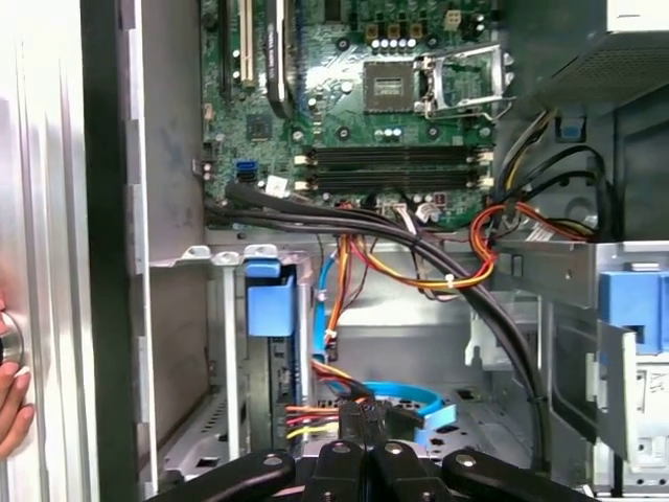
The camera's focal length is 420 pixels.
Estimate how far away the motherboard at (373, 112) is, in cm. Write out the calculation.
Physical size ≈ 23.6 cm
Edges: (203, 110), (490, 115)
Apparent size = √((490 - 203)² + (115 - 110)²) = 287 px
Distance from the camera = focal length × physical size / apparent size = 420 × 23.6 / 287 = 34.5 cm
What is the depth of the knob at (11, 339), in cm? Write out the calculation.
Physical size ≈ 3.9 cm
Edges: (11, 318), (11, 361)
Apparent size = 361 - 318 = 43 px
Distance from the camera = focal length × physical size / apparent size = 420 × 3.9 / 43 = 38.1 cm
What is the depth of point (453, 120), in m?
0.345
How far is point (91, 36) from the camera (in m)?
0.195
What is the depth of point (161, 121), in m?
0.280
